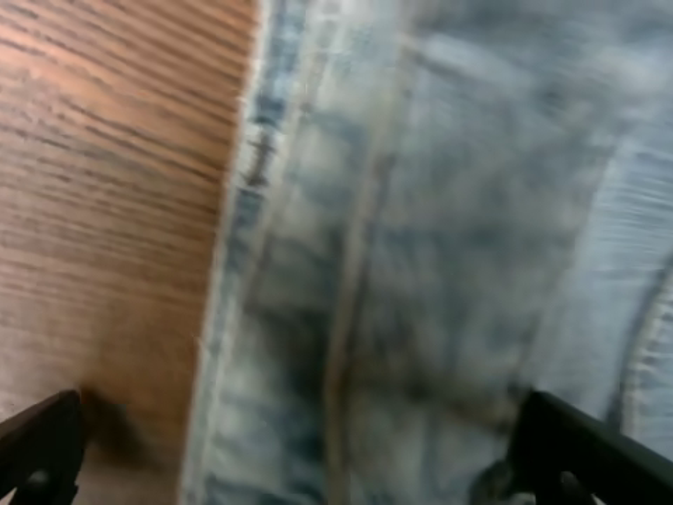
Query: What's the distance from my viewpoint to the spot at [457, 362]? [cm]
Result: 12.0
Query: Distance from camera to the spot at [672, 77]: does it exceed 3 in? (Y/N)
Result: Y
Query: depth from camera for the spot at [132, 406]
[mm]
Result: 99
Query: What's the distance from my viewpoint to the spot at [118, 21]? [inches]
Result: 3.4
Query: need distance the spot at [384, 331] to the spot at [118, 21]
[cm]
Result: 8.8
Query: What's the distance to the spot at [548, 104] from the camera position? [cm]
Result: 11.4
